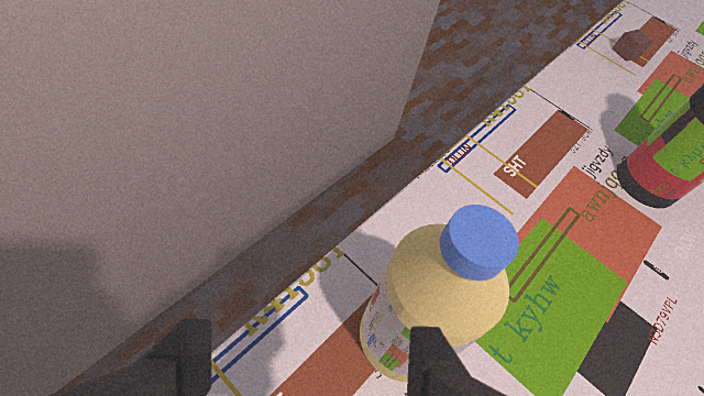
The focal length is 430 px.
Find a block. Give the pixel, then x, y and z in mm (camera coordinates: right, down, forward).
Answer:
(631, 45), at (328, -178, 508)

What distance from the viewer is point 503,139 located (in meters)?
0.414

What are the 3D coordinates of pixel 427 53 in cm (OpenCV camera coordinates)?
(29.1, -55.8, 167.3)

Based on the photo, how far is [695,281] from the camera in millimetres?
353

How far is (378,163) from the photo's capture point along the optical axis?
52.21 inches

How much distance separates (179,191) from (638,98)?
675mm

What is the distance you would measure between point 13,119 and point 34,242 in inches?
7.99

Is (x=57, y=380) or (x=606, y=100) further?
(x=57, y=380)

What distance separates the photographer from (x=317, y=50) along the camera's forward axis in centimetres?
77.4

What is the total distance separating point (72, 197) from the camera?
578 mm

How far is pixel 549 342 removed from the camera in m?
0.304

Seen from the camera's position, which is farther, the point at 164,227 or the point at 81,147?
the point at 164,227

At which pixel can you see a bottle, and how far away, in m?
[440,286], 0.190 m

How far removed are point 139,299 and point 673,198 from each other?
0.889 metres

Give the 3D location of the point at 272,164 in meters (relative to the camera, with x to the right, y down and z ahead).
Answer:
(-0.169, -0.071, 0.919)

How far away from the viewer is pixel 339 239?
1157 millimetres

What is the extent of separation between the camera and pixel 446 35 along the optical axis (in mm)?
1758

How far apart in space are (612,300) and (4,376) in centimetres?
89.0

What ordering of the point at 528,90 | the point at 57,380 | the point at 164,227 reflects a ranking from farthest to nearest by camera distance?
the point at 57,380 → the point at 164,227 → the point at 528,90
